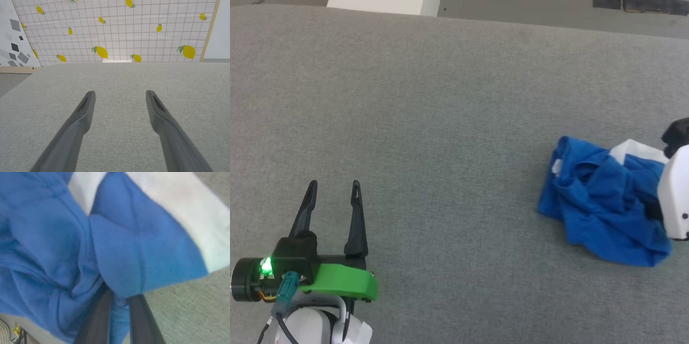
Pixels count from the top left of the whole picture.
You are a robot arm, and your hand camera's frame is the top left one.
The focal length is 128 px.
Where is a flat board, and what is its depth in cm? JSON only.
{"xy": [116, 28], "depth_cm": 82.6}
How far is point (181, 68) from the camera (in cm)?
35.1
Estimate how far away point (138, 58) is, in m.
0.919
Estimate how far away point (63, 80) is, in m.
0.358
